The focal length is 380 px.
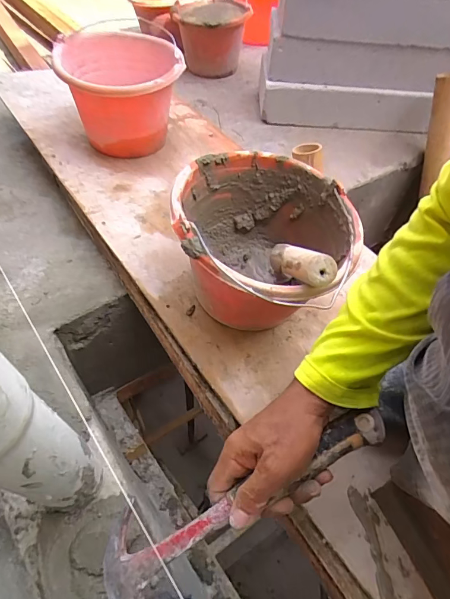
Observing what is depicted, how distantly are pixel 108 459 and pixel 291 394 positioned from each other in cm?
29.6

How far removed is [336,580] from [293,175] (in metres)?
0.487

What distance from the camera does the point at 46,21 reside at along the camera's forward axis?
4.710ft

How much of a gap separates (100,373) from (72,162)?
17.30 inches

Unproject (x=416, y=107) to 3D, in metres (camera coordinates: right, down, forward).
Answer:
(0.492, -0.494, 0.980)

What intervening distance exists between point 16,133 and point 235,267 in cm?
78.9

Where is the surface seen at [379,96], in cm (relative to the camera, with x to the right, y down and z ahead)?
(38.9, -51.0, 95.9)

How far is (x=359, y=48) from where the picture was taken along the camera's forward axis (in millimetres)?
887

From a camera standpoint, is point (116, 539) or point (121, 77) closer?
point (116, 539)

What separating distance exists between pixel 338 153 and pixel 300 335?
662 millimetres

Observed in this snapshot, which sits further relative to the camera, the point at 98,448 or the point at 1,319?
the point at 1,319

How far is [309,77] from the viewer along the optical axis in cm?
94.3

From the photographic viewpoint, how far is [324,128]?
1018mm

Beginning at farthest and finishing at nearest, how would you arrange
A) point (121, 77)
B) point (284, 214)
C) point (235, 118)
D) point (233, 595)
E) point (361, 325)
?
point (235, 118)
point (121, 77)
point (233, 595)
point (284, 214)
point (361, 325)

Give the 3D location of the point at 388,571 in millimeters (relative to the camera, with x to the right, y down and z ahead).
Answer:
(163, 271, 380)

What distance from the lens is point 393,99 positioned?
96.3 centimetres

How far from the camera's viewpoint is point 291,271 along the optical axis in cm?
41.2

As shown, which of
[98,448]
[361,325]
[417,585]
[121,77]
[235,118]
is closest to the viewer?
[361,325]

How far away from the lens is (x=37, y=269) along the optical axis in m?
0.699

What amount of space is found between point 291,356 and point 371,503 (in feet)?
0.635

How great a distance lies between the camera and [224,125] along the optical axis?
3.489 ft

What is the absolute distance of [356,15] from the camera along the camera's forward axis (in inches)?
32.99

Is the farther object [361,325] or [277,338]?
[277,338]
